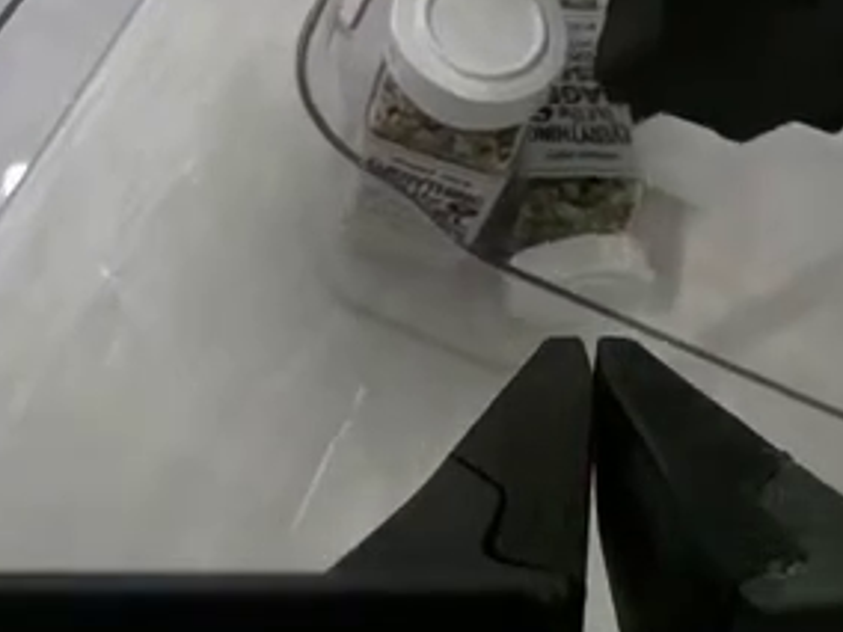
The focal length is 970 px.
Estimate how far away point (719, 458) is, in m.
0.07
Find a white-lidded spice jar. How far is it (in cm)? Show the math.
Position in the image: (479, 31)
Edges: (384, 56), (523, 122)
Span in the image = sqrt((523 - 384)**2 + (122 - 56)**2) = 154 px
Physical span ~ 3.7 cm
Distance from the camera = focal length * physical span / span in the image = 970 * 3.7 / 154 = 23.3 cm
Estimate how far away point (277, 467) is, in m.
0.29
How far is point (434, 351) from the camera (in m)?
0.32
